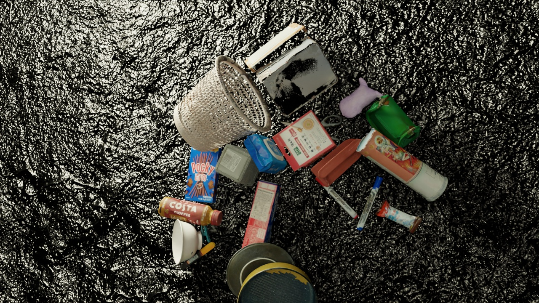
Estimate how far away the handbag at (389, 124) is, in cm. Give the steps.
Opposite edges: (374, 102), (412, 142)
Physical span across the line of sight ≈ 13.5 cm
Span in pixels = √((412 − 374)² + (142 − 102)²) = 55 px
Focal length ≈ 390 px
Depth = focal length × physical span ÷ span in pixels = 390 × 13.5 ÷ 55 = 95.7 cm
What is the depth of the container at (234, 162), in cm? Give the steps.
Opposite edges: (219, 156), (258, 173)
Physical span across the line of sight ≈ 11.2 cm
Span in pixels = √((258 − 219)² + (173 − 156)²) = 43 px
Depth = focal length × physical span ÷ span in pixels = 390 × 11.2 ÷ 43 = 101.6 cm
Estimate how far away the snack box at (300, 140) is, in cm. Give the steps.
Opposite edges: (283, 155), (324, 127)
Physical span across the line of sight ≈ 13.1 cm
Span in pixels = √((324 − 283)² + (155 − 127)²) = 50 px
Depth = focal length × physical span ÷ span in pixels = 390 × 13.1 ÷ 50 = 102.2 cm
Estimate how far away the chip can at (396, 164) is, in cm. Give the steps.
Opposite edges: (362, 138), (442, 193)
Physical span across the line of sight ≈ 23.5 cm
Span in pixels = √((442 − 362)² + (193 − 138)²) = 97 px
Depth = focal length × physical span ÷ span in pixels = 390 × 23.5 ÷ 97 = 94.5 cm
